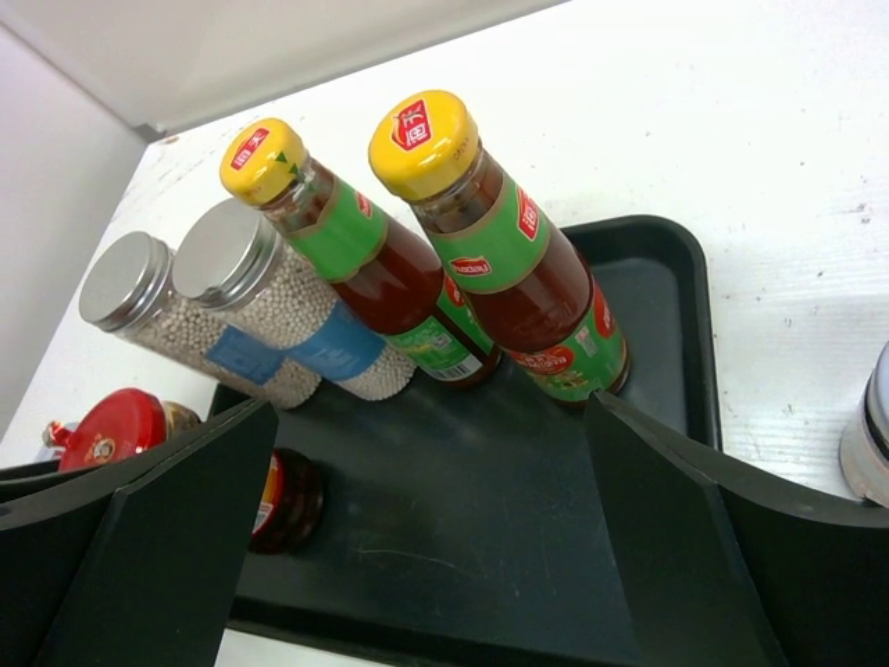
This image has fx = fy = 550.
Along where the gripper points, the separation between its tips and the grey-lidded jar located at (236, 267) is 4.0 in.
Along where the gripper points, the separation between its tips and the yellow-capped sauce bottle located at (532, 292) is 2.5 in.
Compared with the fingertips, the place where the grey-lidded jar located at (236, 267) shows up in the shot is higher.
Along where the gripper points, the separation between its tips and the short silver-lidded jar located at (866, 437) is 0.3 in.
